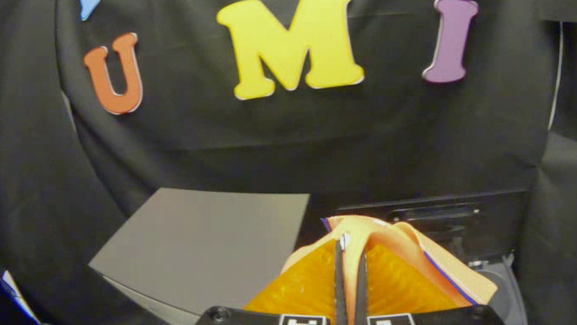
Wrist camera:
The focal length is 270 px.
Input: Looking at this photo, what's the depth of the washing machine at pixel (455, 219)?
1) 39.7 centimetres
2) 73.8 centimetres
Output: 1) 39.7 centimetres
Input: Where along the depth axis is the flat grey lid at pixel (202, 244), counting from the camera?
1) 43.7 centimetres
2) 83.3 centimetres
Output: 1) 43.7 centimetres
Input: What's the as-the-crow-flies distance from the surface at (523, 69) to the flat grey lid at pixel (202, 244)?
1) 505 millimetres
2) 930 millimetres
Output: 2) 930 millimetres
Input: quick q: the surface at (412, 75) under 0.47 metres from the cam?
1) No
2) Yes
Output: 1) No
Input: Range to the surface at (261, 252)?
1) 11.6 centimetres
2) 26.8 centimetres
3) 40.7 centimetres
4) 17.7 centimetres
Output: 3) 40.7 centimetres
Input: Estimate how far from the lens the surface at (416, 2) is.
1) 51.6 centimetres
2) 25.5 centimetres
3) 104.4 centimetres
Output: 1) 51.6 centimetres
